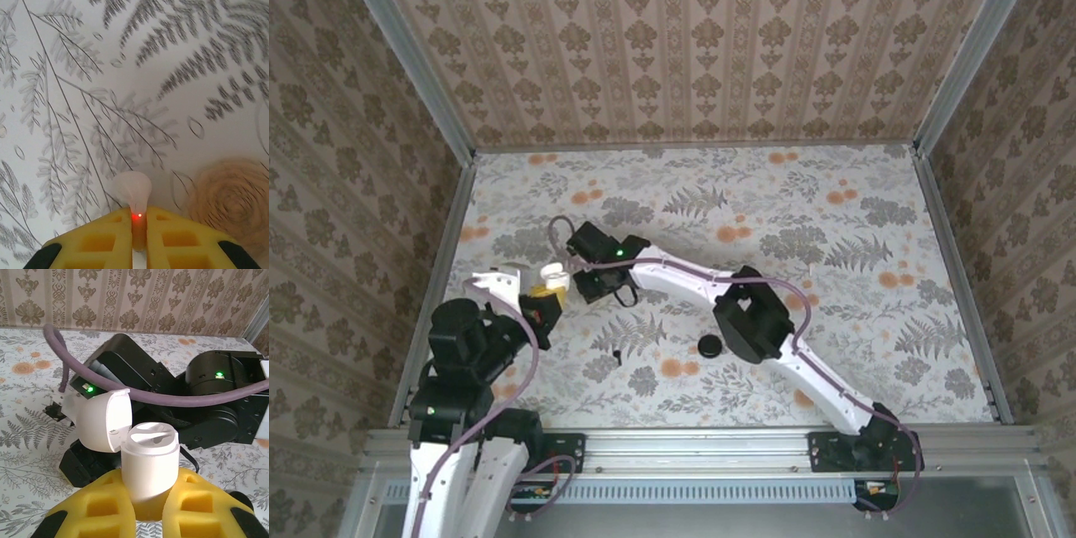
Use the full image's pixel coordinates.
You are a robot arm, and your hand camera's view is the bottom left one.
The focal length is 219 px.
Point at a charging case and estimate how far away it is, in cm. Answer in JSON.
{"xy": [150, 457], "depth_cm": 6.7}
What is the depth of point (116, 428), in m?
0.080
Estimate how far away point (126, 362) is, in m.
0.178
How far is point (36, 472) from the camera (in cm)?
32.6
